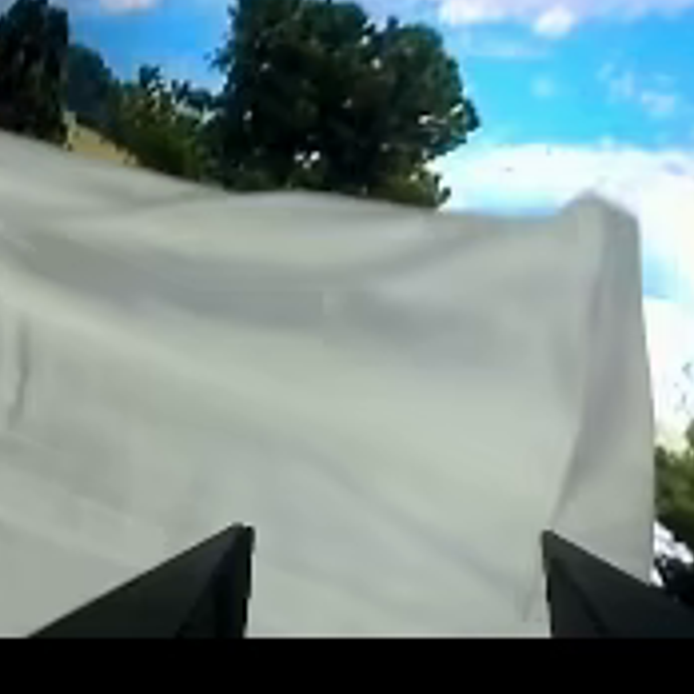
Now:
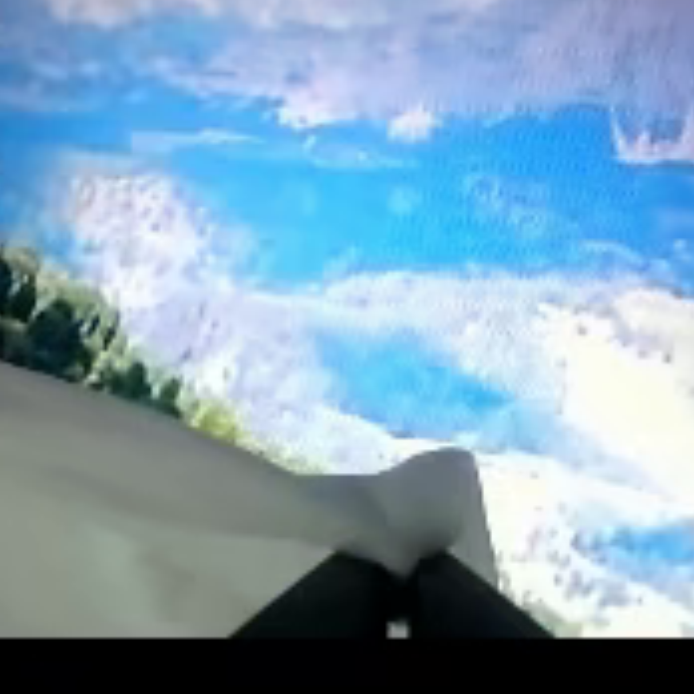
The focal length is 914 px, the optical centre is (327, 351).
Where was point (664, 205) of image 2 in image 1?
out of view
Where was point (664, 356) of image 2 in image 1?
out of view
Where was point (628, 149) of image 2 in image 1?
out of view
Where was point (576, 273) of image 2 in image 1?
out of view
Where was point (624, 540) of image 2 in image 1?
out of view
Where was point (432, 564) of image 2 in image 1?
on the gripper
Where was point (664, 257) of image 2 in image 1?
out of view
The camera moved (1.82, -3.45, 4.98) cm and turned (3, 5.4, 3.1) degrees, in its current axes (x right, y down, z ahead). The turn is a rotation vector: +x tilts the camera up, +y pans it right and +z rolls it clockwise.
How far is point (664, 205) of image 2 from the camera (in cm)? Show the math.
Same point in image 1: out of view, so can't triangulate
Estimated depth ≈ 25.6 cm
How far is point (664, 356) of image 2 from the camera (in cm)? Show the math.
Same point in image 1: out of view, so can't triangulate
Estimated depth ≈ 25.2 cm
